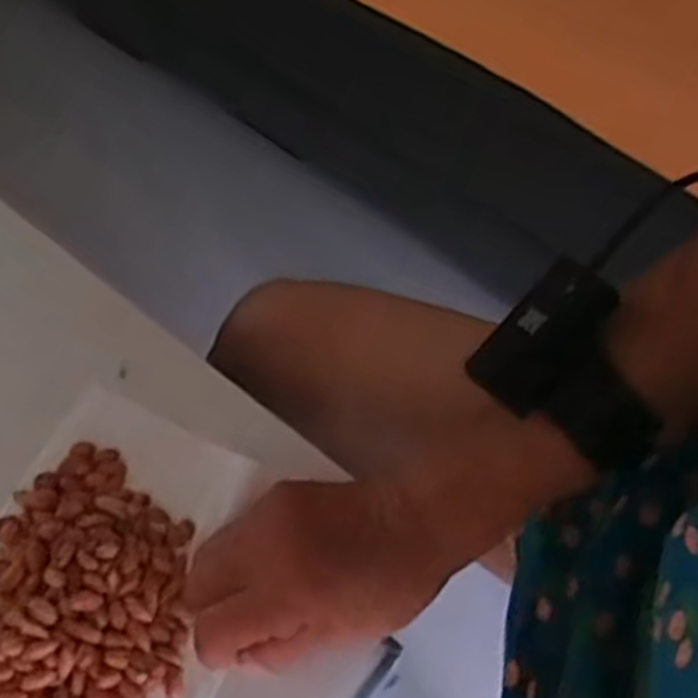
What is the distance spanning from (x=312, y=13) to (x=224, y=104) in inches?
12.41

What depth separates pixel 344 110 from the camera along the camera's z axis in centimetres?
90.6

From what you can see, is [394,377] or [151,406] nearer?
[151,406]

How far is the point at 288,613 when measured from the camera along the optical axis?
1.310 ft

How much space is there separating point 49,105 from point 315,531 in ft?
3.233

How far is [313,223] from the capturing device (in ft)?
3.875

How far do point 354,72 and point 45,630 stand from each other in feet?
1.933

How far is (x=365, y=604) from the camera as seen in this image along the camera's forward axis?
1.330 feet

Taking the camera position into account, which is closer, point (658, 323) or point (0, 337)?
point (658, 323)

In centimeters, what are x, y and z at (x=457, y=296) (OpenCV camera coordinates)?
(13.9, -7.0, 115.5)

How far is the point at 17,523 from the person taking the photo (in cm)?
46.6

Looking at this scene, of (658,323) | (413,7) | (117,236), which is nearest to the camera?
(658,323)

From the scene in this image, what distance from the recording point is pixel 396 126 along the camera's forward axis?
2.796ft

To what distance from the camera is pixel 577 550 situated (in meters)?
0.476

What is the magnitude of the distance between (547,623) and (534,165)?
1.375 feet

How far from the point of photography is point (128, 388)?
1.619ft

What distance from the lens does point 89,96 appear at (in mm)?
1175

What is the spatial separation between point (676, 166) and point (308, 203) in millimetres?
474

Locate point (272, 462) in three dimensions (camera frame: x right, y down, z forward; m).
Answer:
(-0.039, 0.056, 0.464)

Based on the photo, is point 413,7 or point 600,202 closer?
point 600,202

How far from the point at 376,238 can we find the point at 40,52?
50.7cm

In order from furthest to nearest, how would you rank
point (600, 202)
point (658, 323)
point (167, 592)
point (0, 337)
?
1. point (600, 202)
2. point (0, 337)
3. point (167, 592)
4. point (658, 323)

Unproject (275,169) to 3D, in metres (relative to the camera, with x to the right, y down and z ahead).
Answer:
(-0.095, -0.235, 1.151)
